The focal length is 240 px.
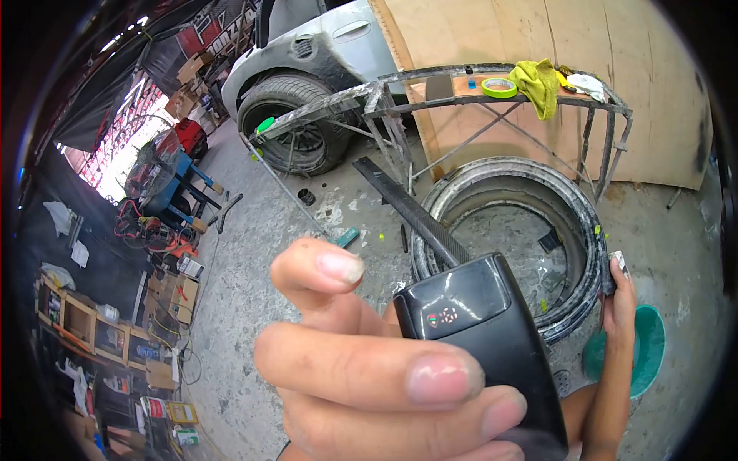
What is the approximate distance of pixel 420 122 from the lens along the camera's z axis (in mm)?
833

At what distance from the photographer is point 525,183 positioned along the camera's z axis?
32.26 inches

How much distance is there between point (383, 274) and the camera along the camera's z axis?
0.980 m

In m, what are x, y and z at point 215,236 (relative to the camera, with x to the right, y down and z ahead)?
(-1.316, -0.049, 1.579)

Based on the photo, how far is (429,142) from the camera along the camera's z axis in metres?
0.892

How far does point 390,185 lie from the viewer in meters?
0.815

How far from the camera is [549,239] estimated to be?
74.8 cm

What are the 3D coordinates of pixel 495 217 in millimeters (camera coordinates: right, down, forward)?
(491, -103, 896)

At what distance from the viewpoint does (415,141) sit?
123.4 centimetres

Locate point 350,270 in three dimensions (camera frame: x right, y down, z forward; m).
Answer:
(-0.007, 0.008, 0.064)

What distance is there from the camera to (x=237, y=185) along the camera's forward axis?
5.895 feet

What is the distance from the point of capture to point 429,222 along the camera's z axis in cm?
71.5
